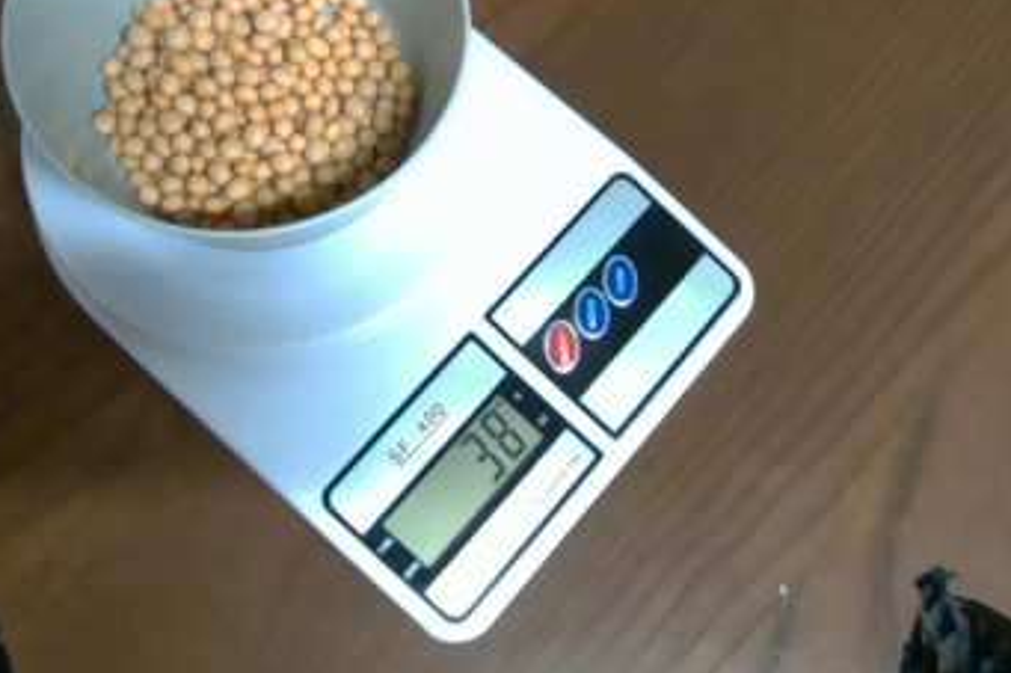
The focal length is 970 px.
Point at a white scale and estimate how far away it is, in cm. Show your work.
Pixel: (437, 360)
Endpoints: (213, 428), (535, 84)
Size in the image = √((535 − 213)² + (428 − 84)²) = 471 px
Real size ≈ 14.9 cm
Depth = focal length × real size / size in the image = 970 × 14.9 / 471 = 30.7 cm
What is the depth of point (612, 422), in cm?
29.6
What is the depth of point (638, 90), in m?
0.34
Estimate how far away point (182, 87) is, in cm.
27.8
